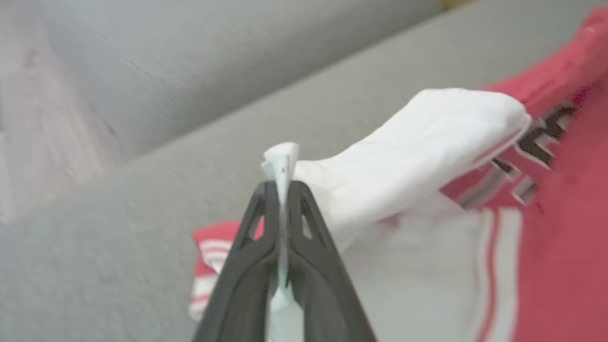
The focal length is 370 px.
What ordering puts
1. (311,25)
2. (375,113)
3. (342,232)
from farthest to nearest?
(311,25) > (375,113) > (342,232)

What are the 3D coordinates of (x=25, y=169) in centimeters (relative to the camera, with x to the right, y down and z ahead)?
(-62.9, -0.4, 77.5)

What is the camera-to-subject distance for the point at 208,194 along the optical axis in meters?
0.241

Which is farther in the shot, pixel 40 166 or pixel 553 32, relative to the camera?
pixel 40 166

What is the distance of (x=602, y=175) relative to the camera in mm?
222

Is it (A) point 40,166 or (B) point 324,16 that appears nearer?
(B) point 324,16

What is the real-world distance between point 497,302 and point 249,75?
14.38 inches

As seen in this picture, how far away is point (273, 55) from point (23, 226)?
12.95 inches

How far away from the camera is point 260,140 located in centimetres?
27.9

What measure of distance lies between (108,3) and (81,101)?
513mm

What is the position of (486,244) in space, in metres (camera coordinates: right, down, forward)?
(0.091, 0.037, 0.188)

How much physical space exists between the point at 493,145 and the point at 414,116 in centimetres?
3.5

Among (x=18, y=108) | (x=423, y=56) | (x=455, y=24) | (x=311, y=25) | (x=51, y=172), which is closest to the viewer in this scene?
(x=423, y=56)

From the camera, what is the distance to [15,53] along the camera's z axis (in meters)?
1.143

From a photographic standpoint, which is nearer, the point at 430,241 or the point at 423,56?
the point at 430,241

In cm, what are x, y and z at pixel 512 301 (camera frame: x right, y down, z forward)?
(9.4, 5.9, 17.0)

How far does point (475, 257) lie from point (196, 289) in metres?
0.140

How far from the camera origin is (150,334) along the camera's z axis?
17.5 centimetres

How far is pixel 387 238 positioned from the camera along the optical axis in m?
0.189

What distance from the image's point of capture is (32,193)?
2.383 feet

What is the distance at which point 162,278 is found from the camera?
19.7 cm

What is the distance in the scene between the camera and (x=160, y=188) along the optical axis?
25.2 centimetres

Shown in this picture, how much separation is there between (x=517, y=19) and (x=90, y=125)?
2.952 ft
